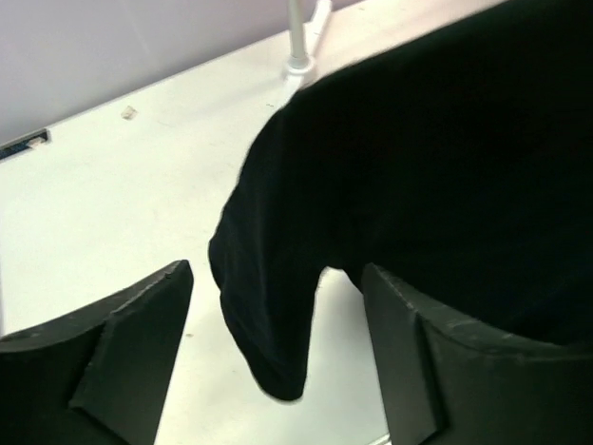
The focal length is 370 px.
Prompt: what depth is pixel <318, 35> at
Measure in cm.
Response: I'd say 71.0 centimeters.

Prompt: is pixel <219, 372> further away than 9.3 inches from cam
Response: Yes.

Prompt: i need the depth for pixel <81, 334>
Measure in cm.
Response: About 7.5 centimeters from the camera.

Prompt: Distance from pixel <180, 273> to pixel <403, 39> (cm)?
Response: I'd say 72.2 centimeters.

